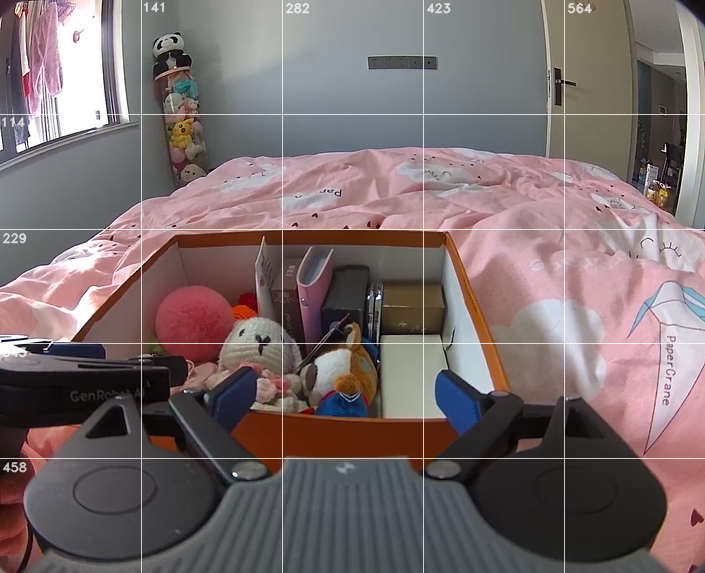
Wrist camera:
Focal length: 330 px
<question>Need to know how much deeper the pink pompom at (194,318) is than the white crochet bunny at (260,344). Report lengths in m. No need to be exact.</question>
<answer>Roughly 0.04m</answer>
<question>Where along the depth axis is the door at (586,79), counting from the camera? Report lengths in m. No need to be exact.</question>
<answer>Roughly 1.38m</answer>
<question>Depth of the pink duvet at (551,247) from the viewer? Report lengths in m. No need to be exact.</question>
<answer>Roughly 0.31m</answer>
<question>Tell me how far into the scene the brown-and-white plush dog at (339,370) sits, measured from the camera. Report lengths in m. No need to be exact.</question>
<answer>Roughly 0.23m</answer>
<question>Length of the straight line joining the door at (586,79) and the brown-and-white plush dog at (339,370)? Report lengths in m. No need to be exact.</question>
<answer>Roughly 2.44m</answer>
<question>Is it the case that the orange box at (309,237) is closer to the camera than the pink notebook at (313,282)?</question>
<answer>No</answer>
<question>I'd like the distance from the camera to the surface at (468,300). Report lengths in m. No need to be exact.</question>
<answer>Roughly 0.24m</answer>
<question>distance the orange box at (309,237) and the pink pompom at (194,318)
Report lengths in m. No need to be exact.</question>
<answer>Roughly 0.14m</answer>
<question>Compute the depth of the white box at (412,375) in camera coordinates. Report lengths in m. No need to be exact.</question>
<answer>Roughly 0.28m</answer>
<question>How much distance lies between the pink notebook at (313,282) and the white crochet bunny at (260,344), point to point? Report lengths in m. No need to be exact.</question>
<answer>Roughly 0.07m</answer>
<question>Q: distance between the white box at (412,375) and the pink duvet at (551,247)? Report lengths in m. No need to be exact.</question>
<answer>Roughly 0.21m</answer>
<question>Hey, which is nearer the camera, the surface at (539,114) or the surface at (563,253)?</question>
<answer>The surface at (563,253)</answer>
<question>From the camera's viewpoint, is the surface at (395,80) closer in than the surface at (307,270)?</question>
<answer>No</answer>
